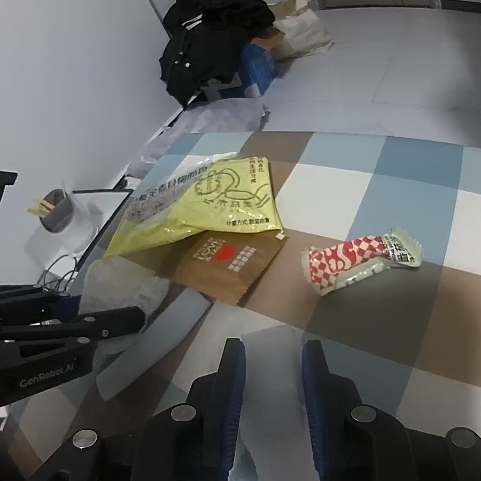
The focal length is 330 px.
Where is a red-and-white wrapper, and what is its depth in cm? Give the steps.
Location: (339, 265)
Opposite edges: (306, 274), (416, 241)
Apparent span = √((416 − 306)² + (274 − 241)²) = 115 px
Physical span ≈ 6.5 cm
Depth = focal length × physical span ÷ apparent span = 330 × 6.5 ÷ 115 = 18.7 cm
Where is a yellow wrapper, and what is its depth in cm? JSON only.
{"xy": [219, 195], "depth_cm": 22.6}
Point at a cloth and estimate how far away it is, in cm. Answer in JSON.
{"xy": [211, 29], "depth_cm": 89.1}
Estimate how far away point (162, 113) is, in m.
1.129
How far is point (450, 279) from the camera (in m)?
0.165
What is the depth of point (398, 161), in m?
0.221
